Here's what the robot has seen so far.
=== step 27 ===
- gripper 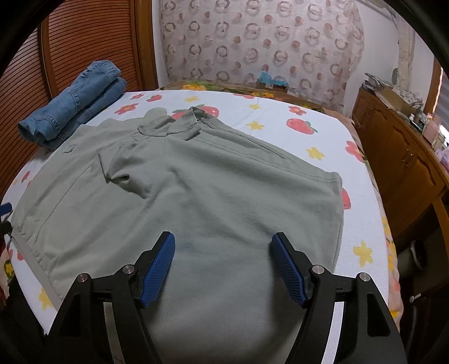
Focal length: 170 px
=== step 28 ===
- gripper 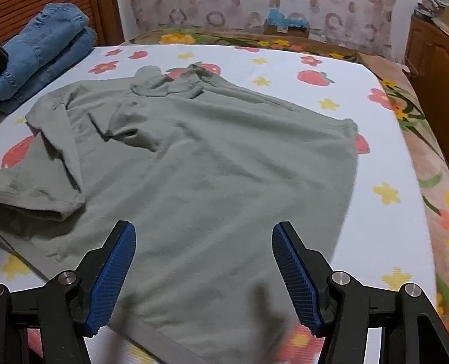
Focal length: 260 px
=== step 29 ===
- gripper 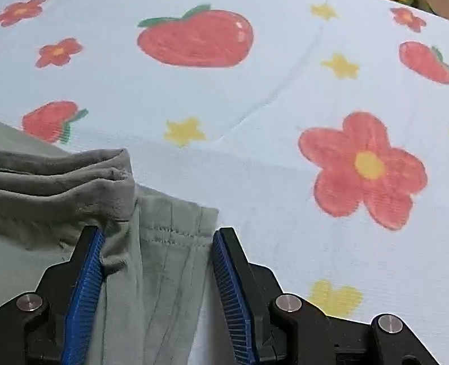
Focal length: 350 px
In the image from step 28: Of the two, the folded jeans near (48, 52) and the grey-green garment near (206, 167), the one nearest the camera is the grey-green garment.
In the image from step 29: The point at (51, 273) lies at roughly 89 millimeters from the camera.
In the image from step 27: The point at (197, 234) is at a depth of 126 millimeters.
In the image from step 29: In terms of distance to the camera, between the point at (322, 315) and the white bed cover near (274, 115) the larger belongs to the white bed cover near (274, 115).
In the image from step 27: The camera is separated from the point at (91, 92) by 273 millimeters.
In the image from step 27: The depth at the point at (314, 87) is 1474 millimeters.
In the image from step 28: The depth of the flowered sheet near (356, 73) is 331 millimeters.
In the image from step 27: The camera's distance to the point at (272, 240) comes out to 116 millimeters.
